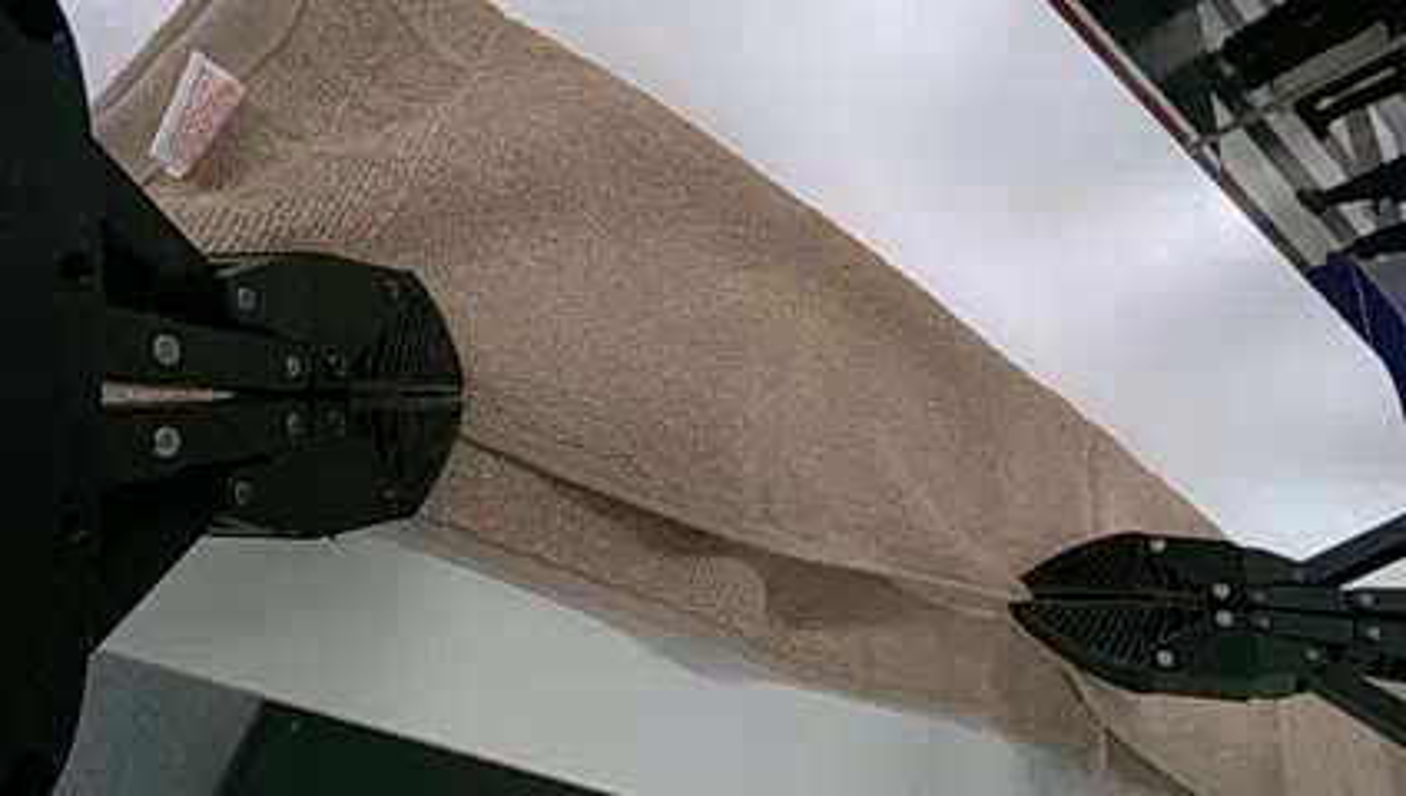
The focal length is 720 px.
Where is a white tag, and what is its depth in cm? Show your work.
Pixel: (197, 114)
Edges: (161, 166), (221, 67)
Apparent size = √((221 - 161)² + (166 - 67)²) = 116 px
Real size ≈ 2.9 cm
Depth = focal length × real size / apparent size = 720 × 2.9 / 116 = 18.0 cm
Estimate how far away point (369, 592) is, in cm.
18.3
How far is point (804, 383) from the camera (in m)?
0.273
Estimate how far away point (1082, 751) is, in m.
0.314
